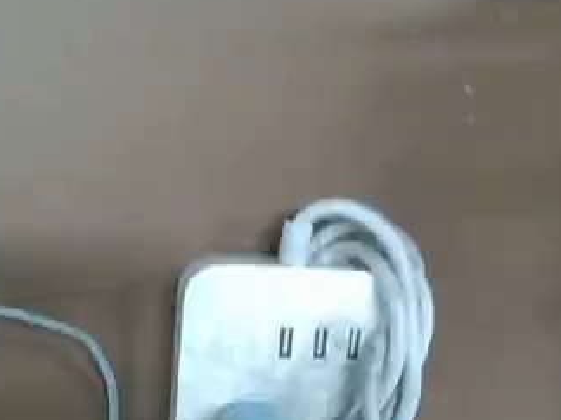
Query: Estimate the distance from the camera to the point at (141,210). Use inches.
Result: Close to 10.3 inches.
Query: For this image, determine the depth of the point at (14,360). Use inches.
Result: Roughly 9.6 inches from the viewpoint.
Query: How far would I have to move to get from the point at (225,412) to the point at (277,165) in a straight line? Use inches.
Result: Just about 4.1 inches.
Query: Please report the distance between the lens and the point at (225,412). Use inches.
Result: 9.7 inches or so.
